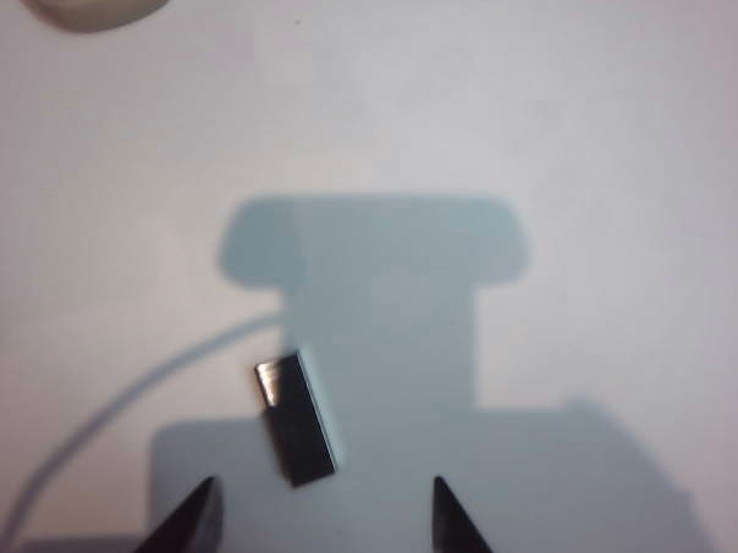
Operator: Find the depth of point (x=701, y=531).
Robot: approximately 164 mm
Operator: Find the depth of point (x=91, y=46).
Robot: approximately 152 mm
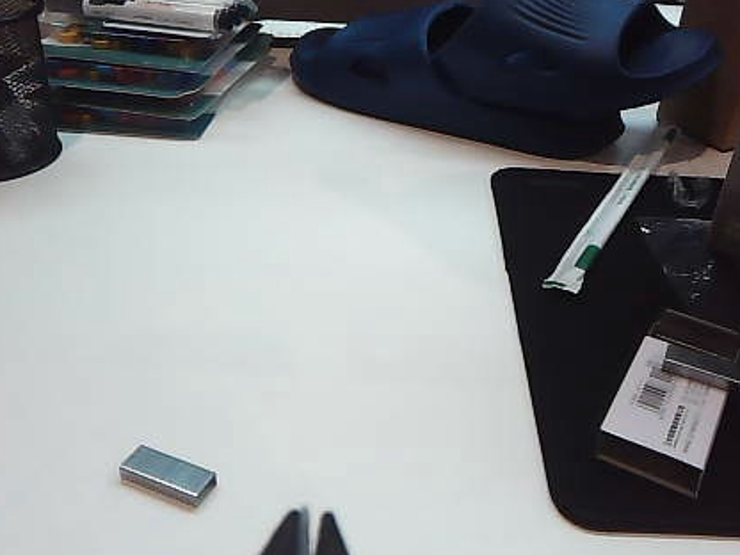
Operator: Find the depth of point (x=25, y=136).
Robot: approximately 500 mm
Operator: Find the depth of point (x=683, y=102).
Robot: approximately 588 mm
